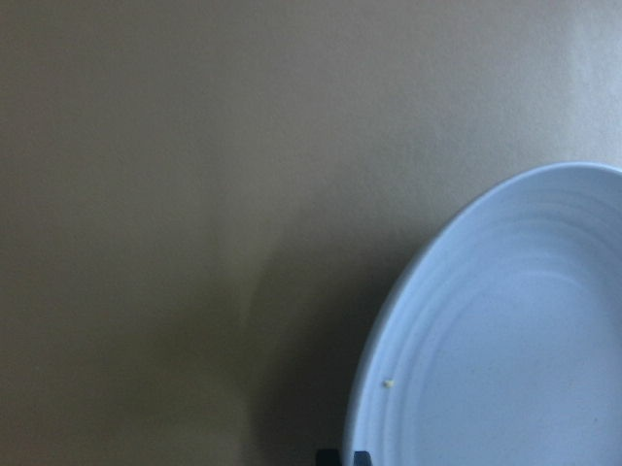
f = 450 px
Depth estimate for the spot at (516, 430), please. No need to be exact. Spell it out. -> Two hundred millimetres.
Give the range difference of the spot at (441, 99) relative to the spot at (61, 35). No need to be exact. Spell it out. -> Sixty millimetres.
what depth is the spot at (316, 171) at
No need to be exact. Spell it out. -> One hundred eighty-eight millimetres.
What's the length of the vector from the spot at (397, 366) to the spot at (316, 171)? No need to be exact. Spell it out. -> Eighty-four millimetres.
